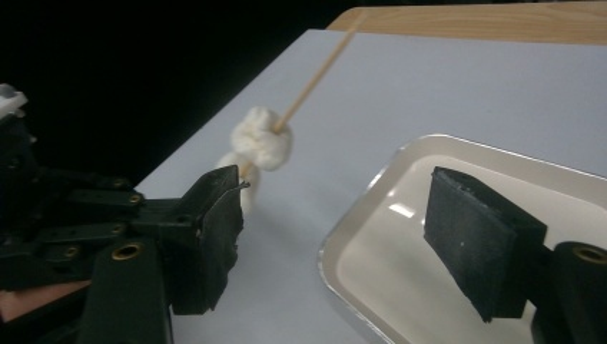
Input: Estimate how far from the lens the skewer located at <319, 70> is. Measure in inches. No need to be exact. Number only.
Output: 16
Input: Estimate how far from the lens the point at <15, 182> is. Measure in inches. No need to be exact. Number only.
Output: 6
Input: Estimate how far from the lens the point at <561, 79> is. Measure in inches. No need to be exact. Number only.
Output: 10
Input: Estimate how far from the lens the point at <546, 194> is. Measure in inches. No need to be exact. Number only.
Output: 8
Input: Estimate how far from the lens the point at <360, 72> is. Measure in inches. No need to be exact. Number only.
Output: 15
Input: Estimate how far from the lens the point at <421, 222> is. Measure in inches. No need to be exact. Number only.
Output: 9
